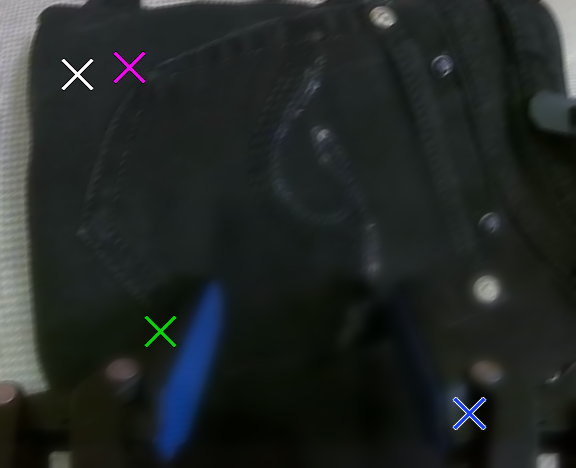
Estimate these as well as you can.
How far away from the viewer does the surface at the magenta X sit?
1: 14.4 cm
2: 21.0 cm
1
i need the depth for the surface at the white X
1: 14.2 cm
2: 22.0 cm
1
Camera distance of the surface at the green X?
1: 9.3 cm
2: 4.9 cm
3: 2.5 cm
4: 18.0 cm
1
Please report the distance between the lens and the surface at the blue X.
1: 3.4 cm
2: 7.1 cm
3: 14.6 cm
2
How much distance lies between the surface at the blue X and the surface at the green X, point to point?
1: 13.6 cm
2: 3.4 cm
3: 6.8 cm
3
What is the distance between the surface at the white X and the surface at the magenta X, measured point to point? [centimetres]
2.2 cm
